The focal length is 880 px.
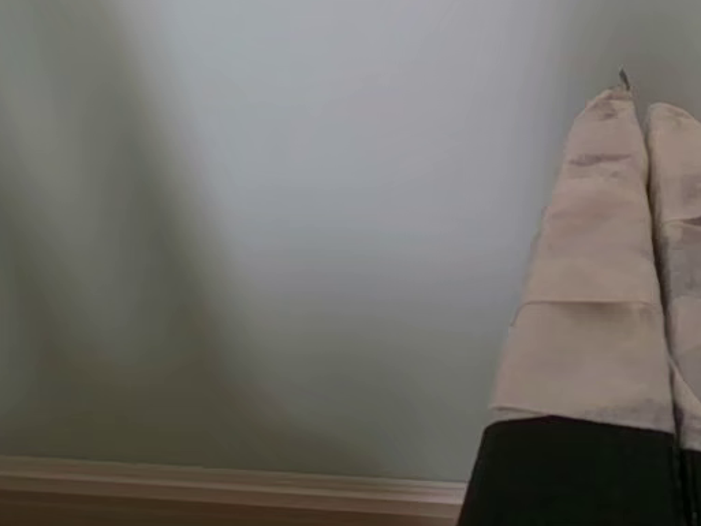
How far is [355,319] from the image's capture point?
0.680m

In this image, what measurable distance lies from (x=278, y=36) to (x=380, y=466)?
1.327 ft

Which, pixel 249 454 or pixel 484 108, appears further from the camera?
pixel 249 454

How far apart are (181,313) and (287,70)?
0.782 feet

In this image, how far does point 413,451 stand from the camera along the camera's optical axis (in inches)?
30.26

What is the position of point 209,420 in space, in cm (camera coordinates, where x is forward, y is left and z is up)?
(79.2, 11.0, -12.8)

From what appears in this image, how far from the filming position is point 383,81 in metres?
0.545

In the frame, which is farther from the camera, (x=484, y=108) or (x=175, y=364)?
(x=175, y=364)

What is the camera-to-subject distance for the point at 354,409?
748 mm

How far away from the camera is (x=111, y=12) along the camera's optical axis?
1.843 feet

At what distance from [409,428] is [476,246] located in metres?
0.205

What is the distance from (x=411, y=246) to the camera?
62.4 centimetres

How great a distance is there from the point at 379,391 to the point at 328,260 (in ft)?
0.444

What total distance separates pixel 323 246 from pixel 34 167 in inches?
7.81

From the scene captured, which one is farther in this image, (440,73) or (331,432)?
(331,432)

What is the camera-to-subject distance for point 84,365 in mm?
779

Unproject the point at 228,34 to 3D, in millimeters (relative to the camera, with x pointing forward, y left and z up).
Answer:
(551, 71, 138)

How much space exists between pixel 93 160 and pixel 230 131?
0.335 ft

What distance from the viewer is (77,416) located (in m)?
0.824

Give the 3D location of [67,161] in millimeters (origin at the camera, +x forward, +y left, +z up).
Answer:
(645, 183, 70)

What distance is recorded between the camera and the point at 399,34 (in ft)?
1.710
